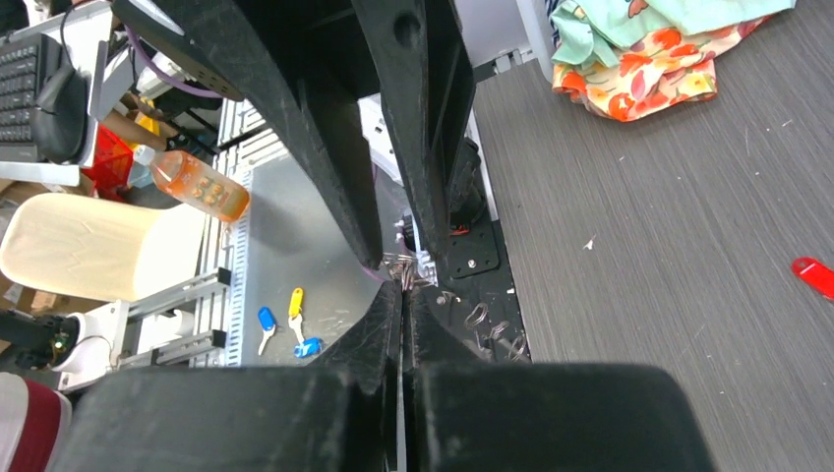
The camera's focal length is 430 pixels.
the bottle at pixel (186, 177) grasp width: 0.07 m
the bottle at pixel (186, 177) z distance from camera: 0.71 m
the red key depth value: 0.41 m
